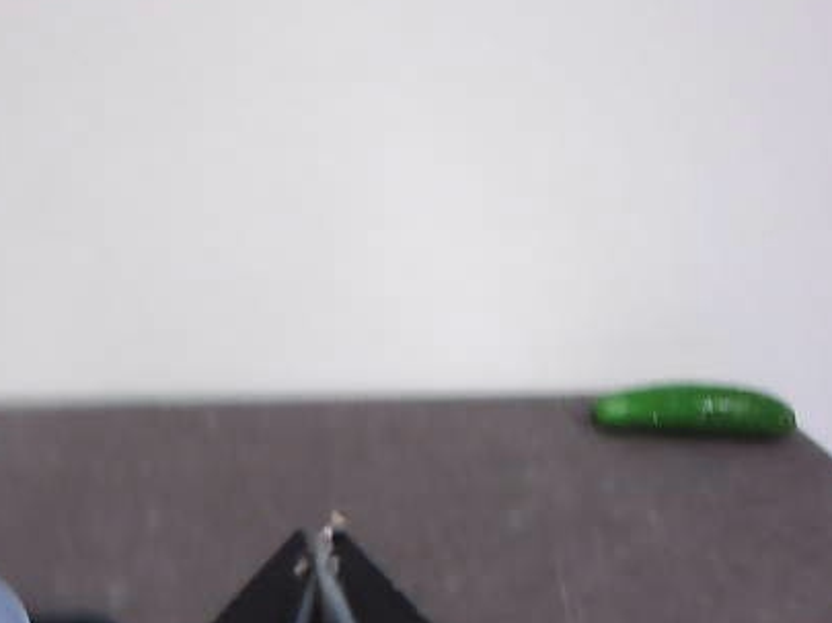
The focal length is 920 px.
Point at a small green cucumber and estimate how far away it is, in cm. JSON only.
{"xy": [693, 412], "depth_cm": 78.4}
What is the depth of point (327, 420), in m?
0.799
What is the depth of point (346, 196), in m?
0.767
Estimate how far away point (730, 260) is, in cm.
81.9
